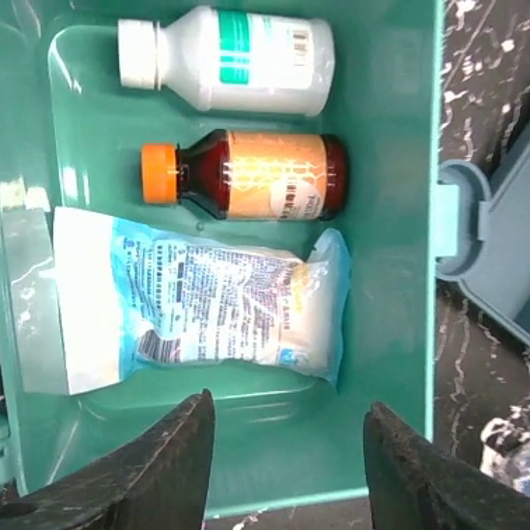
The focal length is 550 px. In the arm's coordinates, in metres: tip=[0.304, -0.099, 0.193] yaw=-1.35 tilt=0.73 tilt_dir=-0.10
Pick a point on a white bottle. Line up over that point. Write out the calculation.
White bottle: at (226, 59)
Going straight down, the gripper lands at: (213, 325)
Error right in the image ≈ 0.005 m
Error up in the image ≈ 0.126 m
Image right, in the arm's axes = (cos(yaw), sin(yaw)) = (cos(-1.35), sin(-1.35)) = (0.219, -0.976)
Image up, in the arm's axes = (-sin(yaw), cos(yaw)) = (0.976, 0.219)
Move = error right × image right + error up × image up = 0.005 × (0.219, -0.976) + 0.126 × (0.976, 0.219) = (0.124, 0.023) m
Target = tip + move = (0.304, -0.099) + (0.124, 0.023) = (0.428, -0.076) m
Distance to move = √(0.124² + 0.023²) = 0.126 m
Lined up to begin with (within 0.02 m)? 0.126 ≥ 0.02, so no
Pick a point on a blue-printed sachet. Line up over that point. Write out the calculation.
Blue-printed sachet: at (205, 302)
Going straight down, the gripper lands at: (213, 325)
Error right in the image ≈ -0.004 m
Error up in the image ≈ 0.012 m
Image right, in the arm's axes = (cos(yaw), sin(yaw)) = (cos(-1.35), sin(-1.35)) = (0.219, -0.976)
Image up, in the arm's axes = (-sin(yaw), cos(yaw)) = (0.976, 0.219)
Move = error right × image right + error up × image up = -0.004 × (0.219, -0.976) + 0.012 × (0.976, 0.219) = (0.011, 0.007) m
Target = tip + move = (0.304, -0.099) + (0.011, 0.007) = (0.315, -0.092) m
Distance to move = √(0.011² + 0.007²) = 0.013 m
Lined up to begin with (within 0.02 m)? 0.013 < 0.02, so yes
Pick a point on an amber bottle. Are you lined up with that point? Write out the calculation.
Amber bottle: at (247, 173)
Going straight down, the gripper lands at: (213, 325)
Error right in the image ≈ 0.014 m
Error up in the image ≈ 0.077 m
Image right, in the arm's axes = (cos(yaw), sin(yaw)) = (cos(-1.35), sin(-1.35)) = (0.219, -0.976)
Image up, in the arm's axes = (-sin(yaw), cos(yaw)) = (0.976, 0.219)
Move = error right × image right + error up × image up = 0.014 × (0.219, -0.976) + 0.077 × (0.976, 0.219) = (0.078, 0.003) m
Target = tip + move = (0.304, -0.099) + (0.078, 0.003) = (0.382, -0.096) m
Distance to move = √(0.078² + 0.003²) = 0.078 m
Lined up (within 0.02 m)? 0.078 ≥ 0.02, so no
